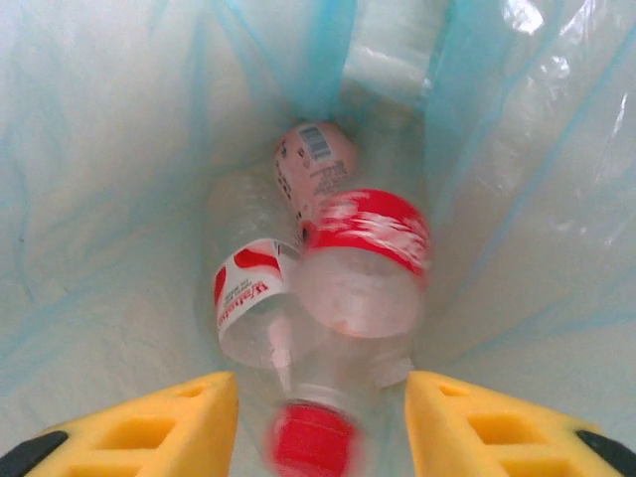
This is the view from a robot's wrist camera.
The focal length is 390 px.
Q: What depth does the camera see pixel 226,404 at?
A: about 8.4 cm
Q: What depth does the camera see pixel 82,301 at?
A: about 36.9 cm
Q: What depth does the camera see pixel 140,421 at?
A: about 7.0 cm
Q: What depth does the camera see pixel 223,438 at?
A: about 8.2 cm
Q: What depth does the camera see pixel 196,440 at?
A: about 6.5 cm
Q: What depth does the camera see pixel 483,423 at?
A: about 7.1 cm
